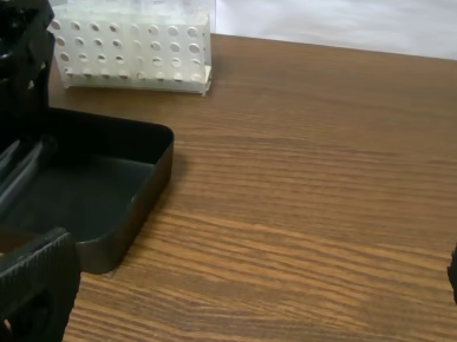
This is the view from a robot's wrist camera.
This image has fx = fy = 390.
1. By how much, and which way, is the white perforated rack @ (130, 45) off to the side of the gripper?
Left 0.179 m.
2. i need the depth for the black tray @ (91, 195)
Approximately 0.326 m.
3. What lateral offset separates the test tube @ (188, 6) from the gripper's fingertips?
Left 0.117 m.
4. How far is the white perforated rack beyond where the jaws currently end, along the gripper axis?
Approximately 0.349 m.
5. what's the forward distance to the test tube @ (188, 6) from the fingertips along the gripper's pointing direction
Approximately 0.389 m.
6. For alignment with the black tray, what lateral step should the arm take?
Left 0.159 m.
